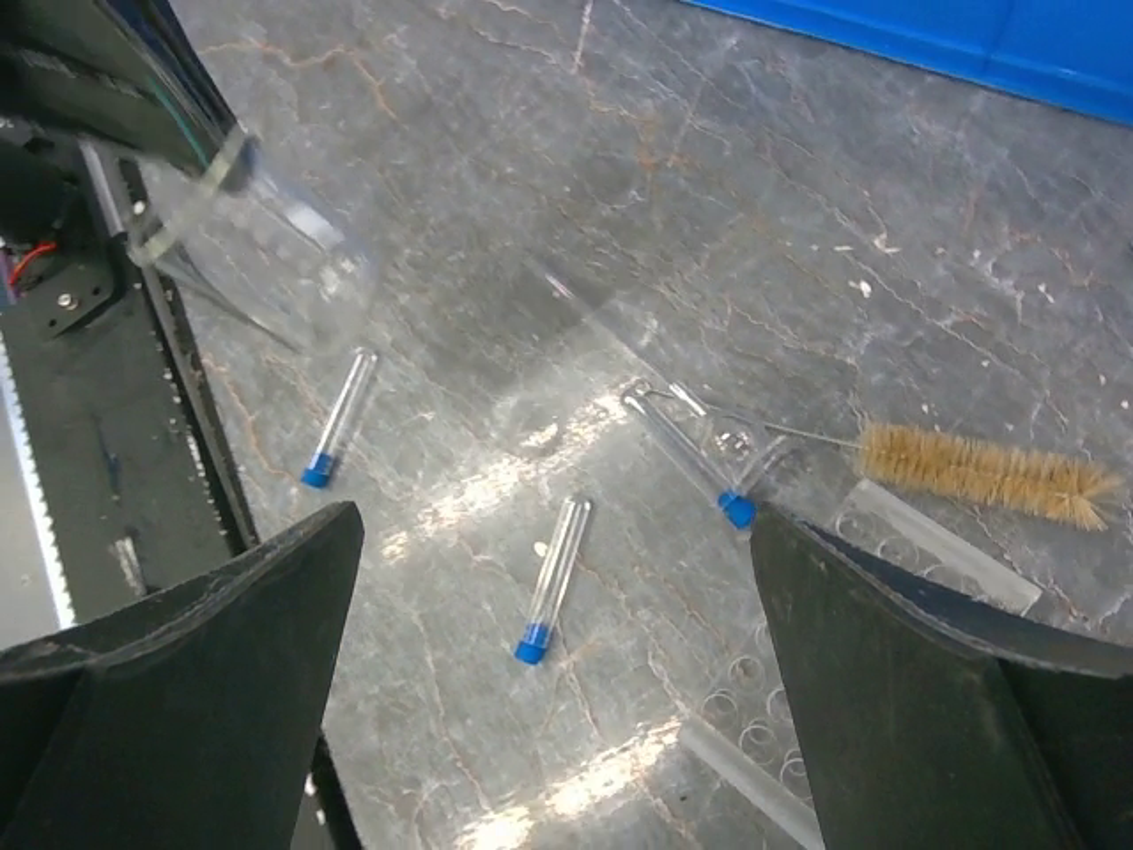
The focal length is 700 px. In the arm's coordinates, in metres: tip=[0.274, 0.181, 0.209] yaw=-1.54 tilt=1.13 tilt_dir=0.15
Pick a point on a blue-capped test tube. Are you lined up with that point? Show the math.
Blue-capped test tube: at (560, 556)
Where the gripper would land if lowered straight down: (663, 567)
Error right in the picture ≈ -0.051 m
Error up in the picture ≈ 0.007 m
Picture right, in the arm's axes = (cos(yaw), sin(yaw)) = (cos(-1.54), sin(-1.54)) = (0.031, -1.000)
Picture up, in the arm's axes = (-sin(yaw), cos(yaw)) = (1.000, 0.031)
Move = error right × picture right + error up × picture up = -0.051 × (0.031, -1.000) + 0.007 × (1.000, 0.031) = (0.005, 0.051) m
Target = tip + move = (0.274, 0.181) + (0.005, 0.051) = (0.279, 0.232) m
Length of the move = √(0.005² + 0.051²) = 0.051 m
Lined up (within 0.02 m)? 0.051 ≥ 0.02, so no
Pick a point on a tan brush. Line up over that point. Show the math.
Tan brush: at (1048, 486)
Where the gripper would land if lowered straight down: (663, 567)
Error right in the picture ≈ 0.159 m
Error up in the picture ≈ 0.026 m
Picture right, in the arm's axes = (cos(yaw), sin(yaw)) = (cos(-1.54), sin(-1.54)) = (0.031, -1.000)
Picture up, in the arm's axes = (-sin(yaw), cos(yaw)) = (1.000, 0.031)
Move = error right × picture right + error up × picture up = 0.159 × (0.031, -1.000) + 0.026 × (1.000, 0.031) = (0.031, -0.158) m
Target = tip + move = (0.274, 0.181) + (0.031, -0.158) = (0.305, 0.023) m
Length of the move = √(0.031² + (-0.158)²) = 0.161 m
Lined up before moving (within 0.02 m)? 0.161 ≥ 0.02, so no
